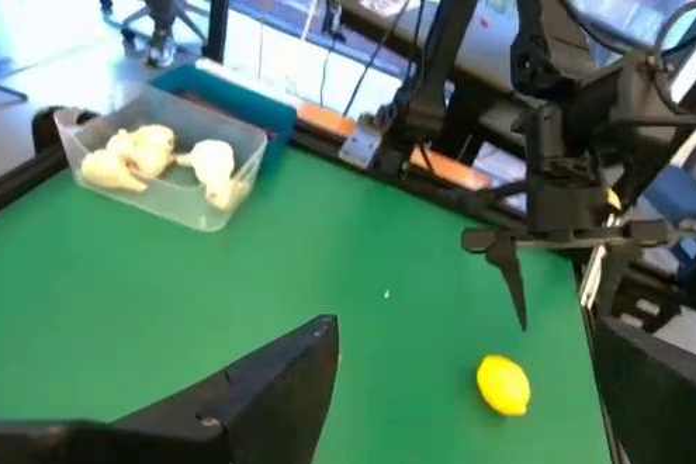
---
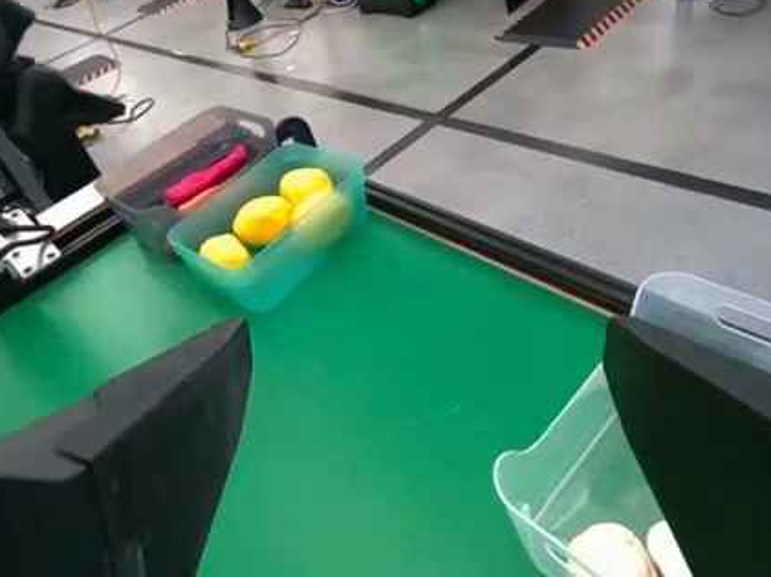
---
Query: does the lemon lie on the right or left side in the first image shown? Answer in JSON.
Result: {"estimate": "right"}
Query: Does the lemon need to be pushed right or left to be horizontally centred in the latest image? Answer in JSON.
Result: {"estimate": "right"}
